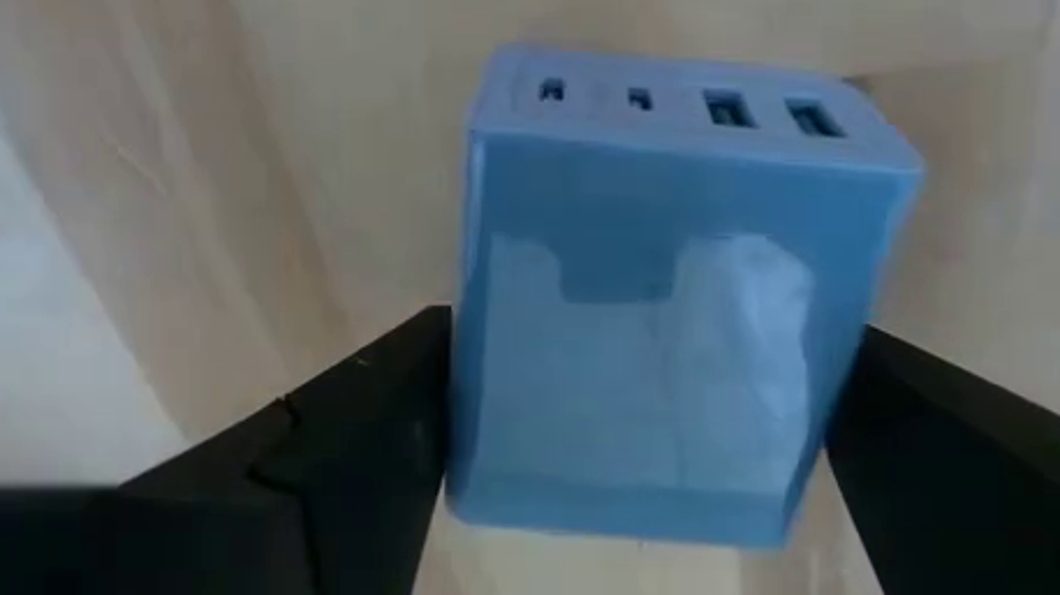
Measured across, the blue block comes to 43 mm.
